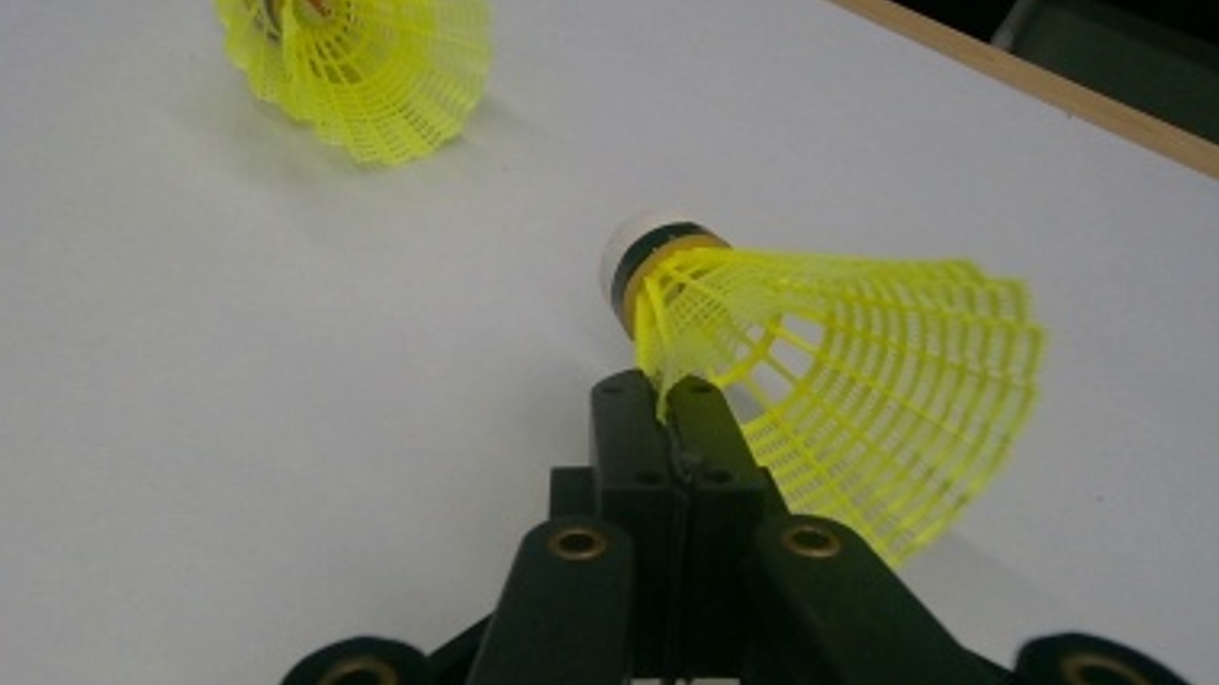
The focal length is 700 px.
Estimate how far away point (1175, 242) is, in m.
0.26
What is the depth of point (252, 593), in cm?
13.2
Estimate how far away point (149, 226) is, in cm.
18.7
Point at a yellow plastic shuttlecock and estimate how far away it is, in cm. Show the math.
Pixel: (368, 65)
Endpoints: (249, 80), (484, 80)
Apparent span = 484 − 249 = 235 px
True span ≈ 7.0 cm
Distance = focal length × true span ÷ apparent span = 700 × 7.0 ÷ 235 = 20.9 cm
